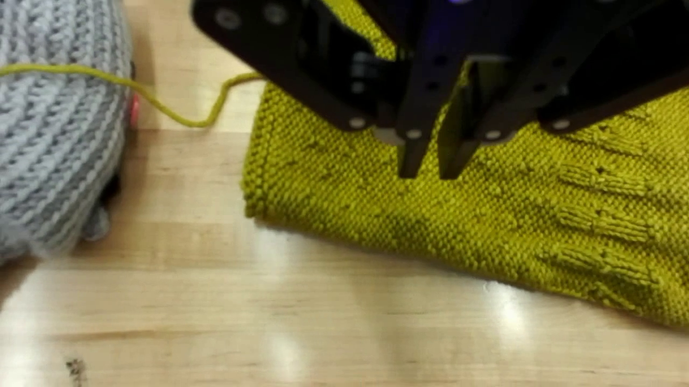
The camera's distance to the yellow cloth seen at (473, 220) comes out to 18.9 centimeters.
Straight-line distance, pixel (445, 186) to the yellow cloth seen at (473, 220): 2.1 centimeters.
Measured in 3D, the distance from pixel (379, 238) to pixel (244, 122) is 9.2 centimeters.
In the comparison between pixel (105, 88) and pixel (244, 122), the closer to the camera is pixel (105, 88).
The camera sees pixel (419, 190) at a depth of 19.3 centimeters.
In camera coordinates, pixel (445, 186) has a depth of 19.4 centimeters.
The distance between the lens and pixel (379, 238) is 18.3 centimeters.
